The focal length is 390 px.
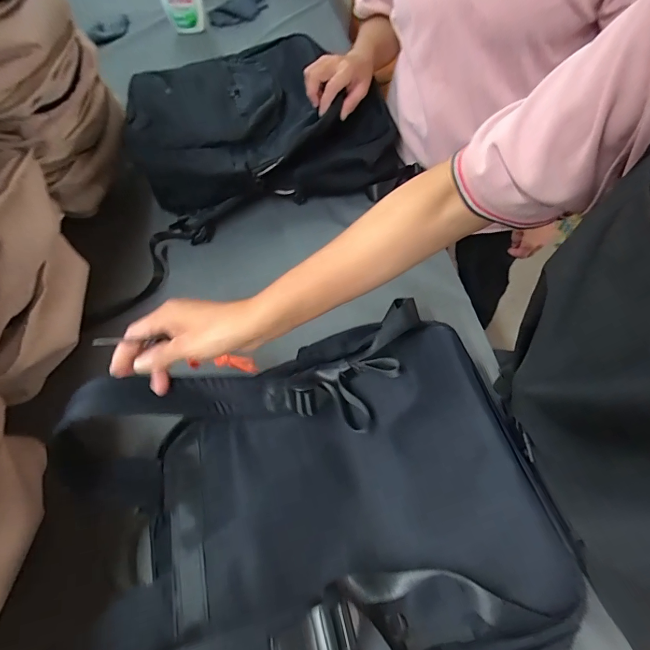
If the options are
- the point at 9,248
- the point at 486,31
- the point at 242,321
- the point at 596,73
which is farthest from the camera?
the point at 486,31

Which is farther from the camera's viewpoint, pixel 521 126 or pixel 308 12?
pixel 308 12

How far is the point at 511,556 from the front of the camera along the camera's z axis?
0.309 meters

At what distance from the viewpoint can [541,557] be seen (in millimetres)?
303

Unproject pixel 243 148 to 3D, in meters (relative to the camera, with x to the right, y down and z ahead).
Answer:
(-0.130, -0.281, 0.618)

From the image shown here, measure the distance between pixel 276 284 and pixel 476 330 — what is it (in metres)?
0.333

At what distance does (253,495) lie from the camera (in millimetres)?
380

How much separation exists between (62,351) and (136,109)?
1.237 feet

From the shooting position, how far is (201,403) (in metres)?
0.382

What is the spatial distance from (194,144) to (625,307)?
0.607 meters

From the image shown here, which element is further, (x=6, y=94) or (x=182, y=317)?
(x=6, y=94)

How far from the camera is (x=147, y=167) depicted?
664 millimetres

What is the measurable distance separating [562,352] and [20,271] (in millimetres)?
582

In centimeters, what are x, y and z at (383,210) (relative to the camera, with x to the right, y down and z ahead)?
(4.9, -9.7, 32.8)

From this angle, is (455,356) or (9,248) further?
(9,248)

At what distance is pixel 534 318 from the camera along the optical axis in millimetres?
336

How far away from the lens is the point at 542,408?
29.3 cm

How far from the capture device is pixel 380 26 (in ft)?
2.139

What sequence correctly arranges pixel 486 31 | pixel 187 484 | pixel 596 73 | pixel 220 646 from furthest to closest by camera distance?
pixel 486 31, pixel 187 484, pixel 220 646, pixel 596 73

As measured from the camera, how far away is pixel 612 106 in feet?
0.705

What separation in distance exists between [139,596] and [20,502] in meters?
0.164

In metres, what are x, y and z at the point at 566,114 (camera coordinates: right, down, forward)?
(0.144, -0.125, 0.232)

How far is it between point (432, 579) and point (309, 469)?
0.462 ft
